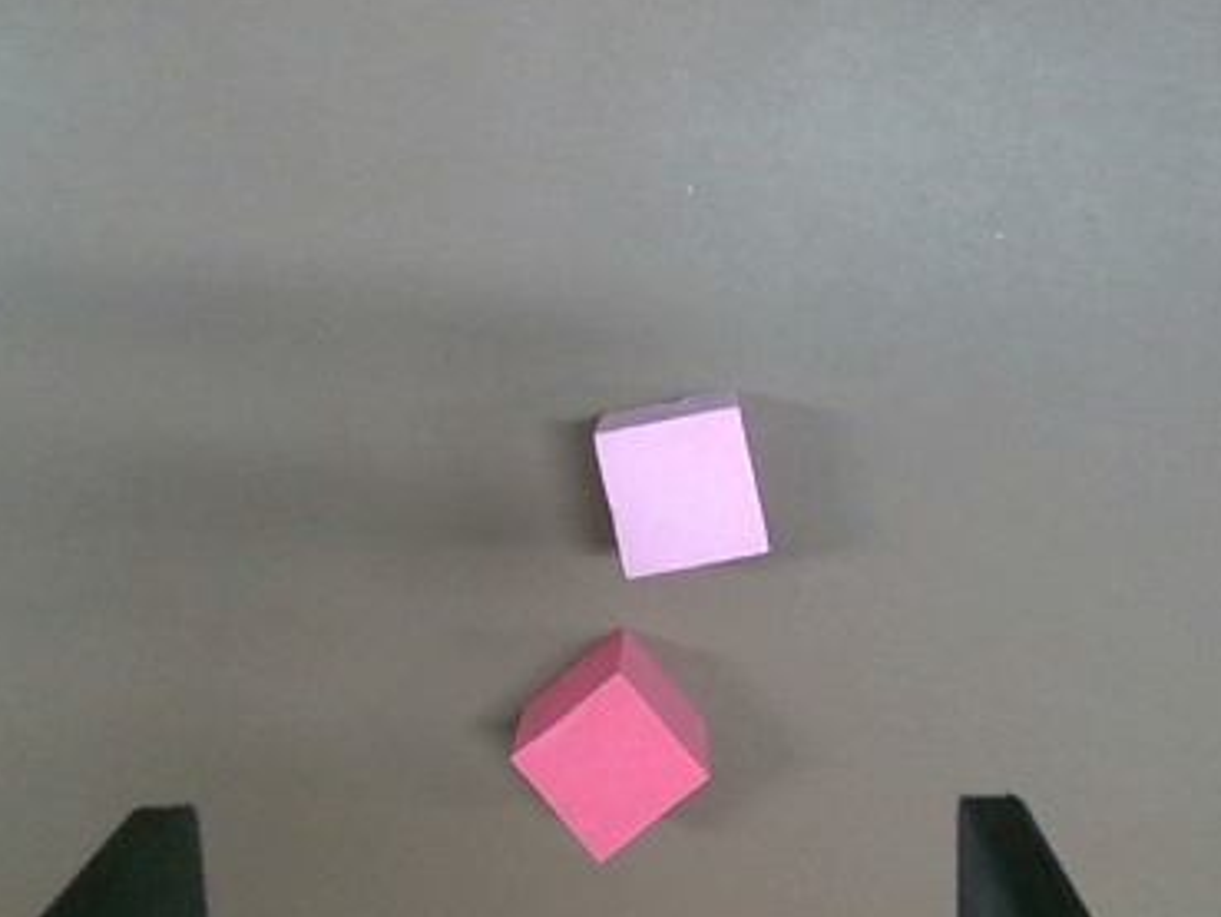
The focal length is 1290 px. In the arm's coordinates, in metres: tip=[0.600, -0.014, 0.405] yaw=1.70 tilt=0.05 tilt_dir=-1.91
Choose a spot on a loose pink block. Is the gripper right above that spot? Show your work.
Loose pink block: pixel (679, 488)
Going straight down, the gripper lands at: (675, 418)
Offset right in the image ≈ 0.001 m
Offset up in the image ≈ -0.027 m
Image right, in the arm's axes = (cos(yaw), sin(yaw)) = (cos(1.70), sin(1.70)) = (-0.129, 0.992)
Image up, in the arm's axes = (-sin(yaw), cos(yaw)) = (-0.992, -0.129)
Move = offset right · image right + offset up · image up = 0.001 · (-0.129, 0.992) + (-0.027) · (-0.992, -0.129) = (0.027, 0.004) m
Target = tip + move = (0.600, -0.014) + (0.027, 0.004) = (0.627, -0.010) m
Length of the move = √(0.027² + 0.004²) = 0.027 m
Lined up (within 0.02 m)? 0.027 ≥ 0.02, so no
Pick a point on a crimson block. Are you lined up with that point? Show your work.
Crimson block: pixel (610, 746)
Going straight down, the gripper lands at: (675, 418)
Offset right in the image ≈ -0.028 m
Offset up in the image ≈ -0.135 m
Image right, in the arm's axes = (cos(yaw), sin(yaw)) = (cos(1.70), sin(1.70)) = (-0.129, 0.992)
Image up, in the arm's axes = (-sin(yaw), cos(yaw)) = (-0.992, -0.129)
Move = offset right · image right + offset up · image up = -0.028 · (-0.129, 0.992) + (-0.135) · (-0.992, -0.129) = (0.138, -0.010) m
Target = tip + move = (0.600, -0.014) + (0.138, -0.010) = (0.738, -0.024) m
Length of the move = √(0.138² + (-0.010)²) = 0.138 m
Lined up (within 0.02 m)? 0.138 ≥ 0.02, so no
